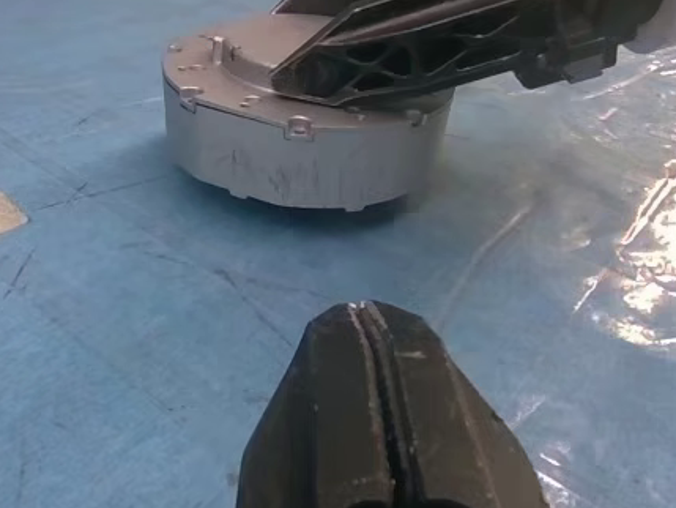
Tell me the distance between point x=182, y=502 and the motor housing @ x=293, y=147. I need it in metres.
It comes to 0.10 metres.
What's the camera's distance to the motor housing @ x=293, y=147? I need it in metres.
0.17 metres.
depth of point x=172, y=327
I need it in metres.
Close to 0.15 metres.
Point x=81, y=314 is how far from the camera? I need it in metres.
Around 0.15 metres.
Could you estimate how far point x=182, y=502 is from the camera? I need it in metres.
Close to 0.11 metres.
